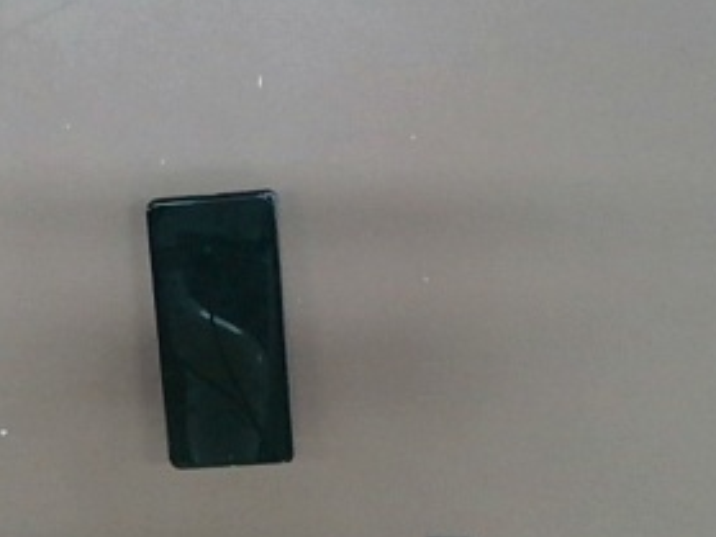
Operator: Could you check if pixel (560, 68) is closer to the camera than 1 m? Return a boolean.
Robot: true
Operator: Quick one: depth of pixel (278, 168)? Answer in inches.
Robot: Approximately 21.5 in.
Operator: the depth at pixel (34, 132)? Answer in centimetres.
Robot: That's 52.2 cm.
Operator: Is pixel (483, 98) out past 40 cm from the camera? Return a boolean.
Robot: true
